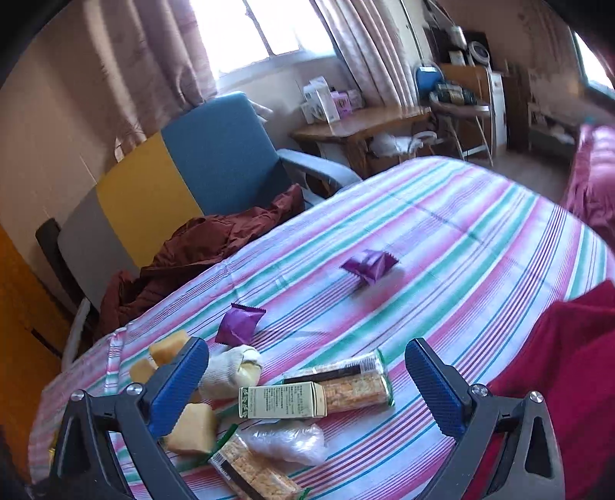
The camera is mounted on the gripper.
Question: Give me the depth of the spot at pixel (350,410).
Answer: 190 mm

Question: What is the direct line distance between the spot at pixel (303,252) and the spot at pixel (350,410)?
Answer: 252 mm

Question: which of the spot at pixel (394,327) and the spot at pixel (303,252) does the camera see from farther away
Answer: The spot at pixel (303,252)

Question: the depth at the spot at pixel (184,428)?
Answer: 185 mm

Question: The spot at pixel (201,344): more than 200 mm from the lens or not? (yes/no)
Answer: No

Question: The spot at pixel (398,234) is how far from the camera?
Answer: 336 mm

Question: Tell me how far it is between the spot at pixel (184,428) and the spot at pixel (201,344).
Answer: 173 mm

